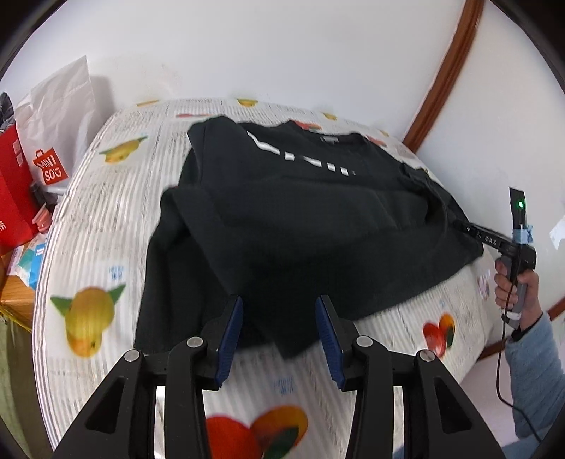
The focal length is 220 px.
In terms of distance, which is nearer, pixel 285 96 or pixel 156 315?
pixel 156 315

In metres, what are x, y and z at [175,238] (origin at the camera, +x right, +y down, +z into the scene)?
(-0.079, -0.004, 0.153)

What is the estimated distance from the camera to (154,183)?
0.686 ft

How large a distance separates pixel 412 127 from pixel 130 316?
0.917 meters

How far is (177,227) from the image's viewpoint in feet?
0.499

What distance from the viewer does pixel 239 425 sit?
0.355ft

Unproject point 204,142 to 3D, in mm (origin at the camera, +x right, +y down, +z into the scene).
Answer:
(-87, -119, 226)

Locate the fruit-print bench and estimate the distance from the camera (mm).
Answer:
[105,219], 169 mm

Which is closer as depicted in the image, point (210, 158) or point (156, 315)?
point (156, 315)

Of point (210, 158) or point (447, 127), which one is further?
point (447, 127)

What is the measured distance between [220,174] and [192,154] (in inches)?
2.62

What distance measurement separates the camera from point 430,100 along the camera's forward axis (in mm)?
499

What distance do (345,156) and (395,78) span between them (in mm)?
443

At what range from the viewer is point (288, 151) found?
0.937 ft

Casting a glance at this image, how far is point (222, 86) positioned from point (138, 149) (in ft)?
0.972

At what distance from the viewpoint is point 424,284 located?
0.707 ft

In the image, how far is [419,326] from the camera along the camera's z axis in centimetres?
19.0

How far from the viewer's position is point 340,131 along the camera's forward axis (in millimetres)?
458
